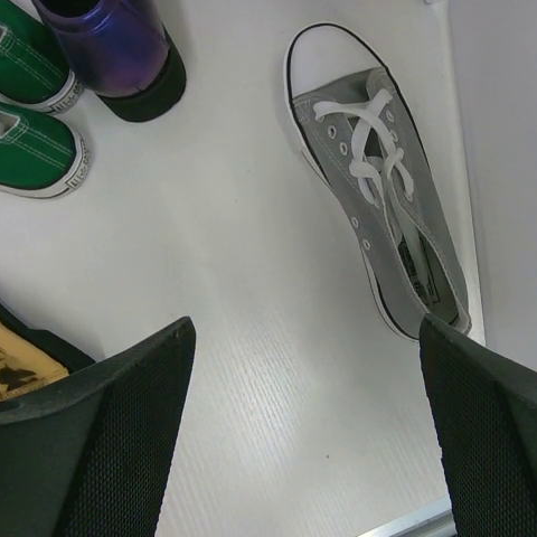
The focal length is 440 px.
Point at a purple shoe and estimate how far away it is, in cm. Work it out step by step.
Location: (119, 49)
Edges: (75, 71), (159, 20)
Size in the image = sqrt((159 - 75)^2 + (71 - 20)^2) = 98 px
Physical size: about 6.9 cm
Distance = focal length * physical size / size in the image = 440 * 6.9 / 98 = 31.0 cm
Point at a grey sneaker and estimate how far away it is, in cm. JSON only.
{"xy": [363, 145], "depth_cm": 27.5}
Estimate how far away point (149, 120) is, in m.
0.363
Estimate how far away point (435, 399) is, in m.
0.127
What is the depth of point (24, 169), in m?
0.322
